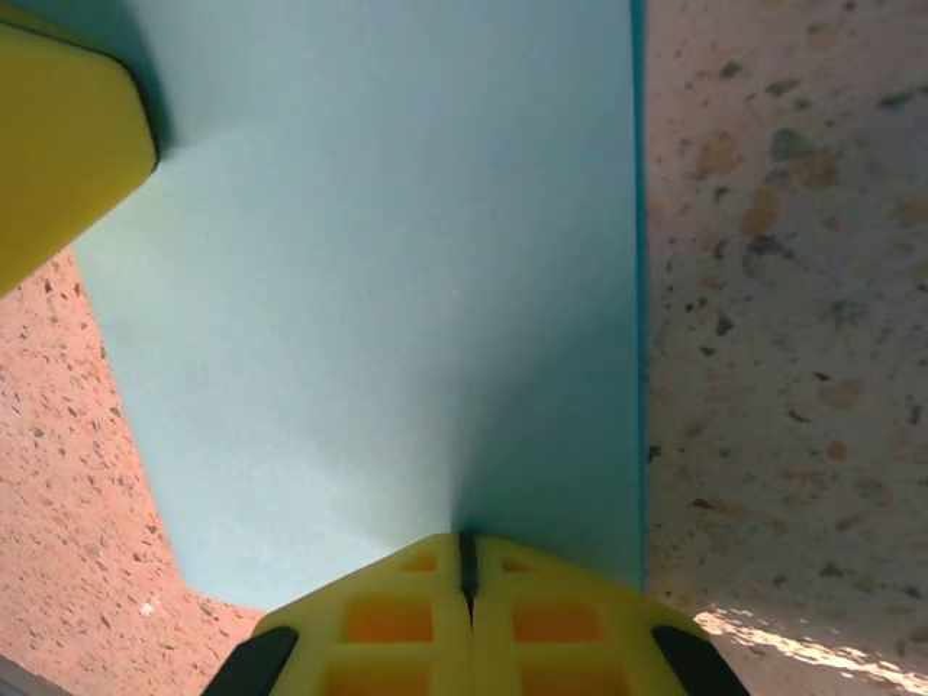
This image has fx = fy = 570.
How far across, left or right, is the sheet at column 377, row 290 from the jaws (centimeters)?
Left 1.3 cm.
